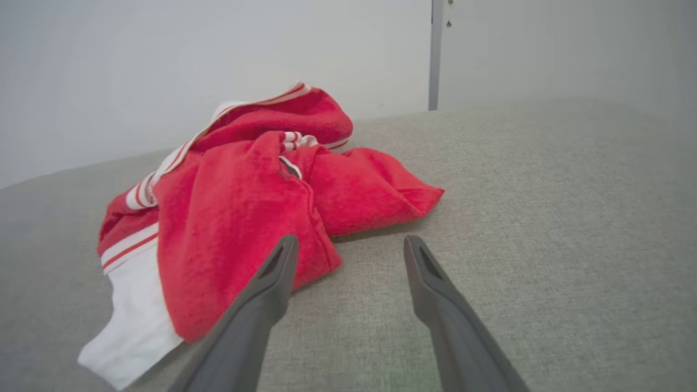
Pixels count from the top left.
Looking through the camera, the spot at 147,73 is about 50 cm away.
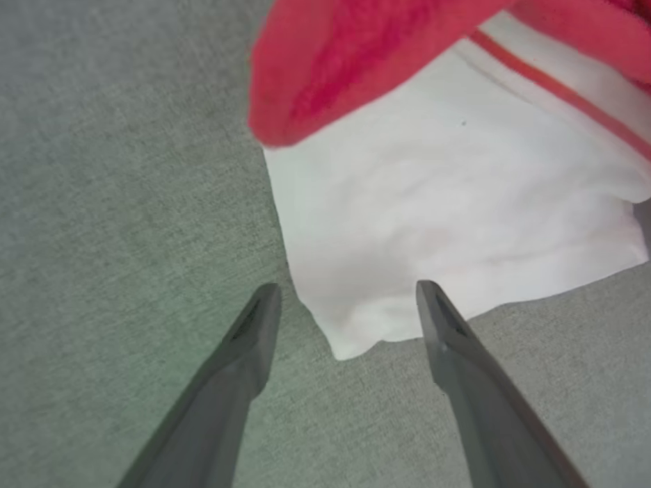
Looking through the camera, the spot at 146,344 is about 12 cm away.
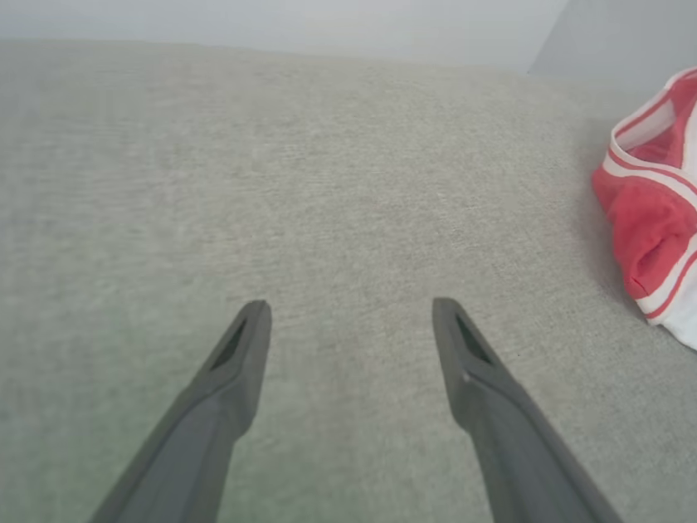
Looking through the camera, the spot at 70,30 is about 36 cm away.
